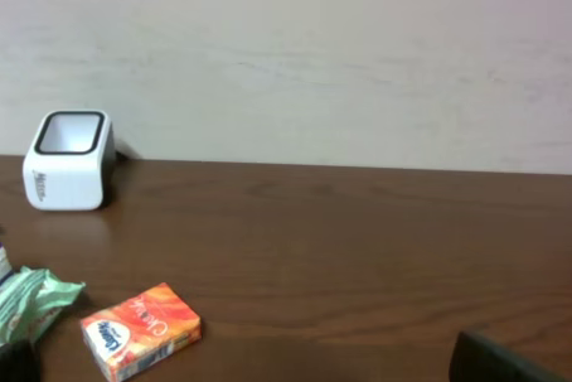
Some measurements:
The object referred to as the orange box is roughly 7.3 cm long.
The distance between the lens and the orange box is 28.6 cm.
